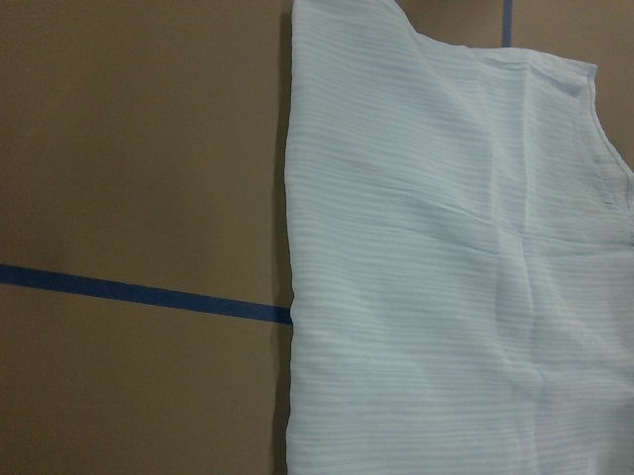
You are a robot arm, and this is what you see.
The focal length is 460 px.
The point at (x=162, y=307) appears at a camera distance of 265 millimeters.
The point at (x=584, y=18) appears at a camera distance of 451 millimeters.
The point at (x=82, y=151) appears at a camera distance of 266 millimeters.
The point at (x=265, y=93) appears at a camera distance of 313 millimeters.
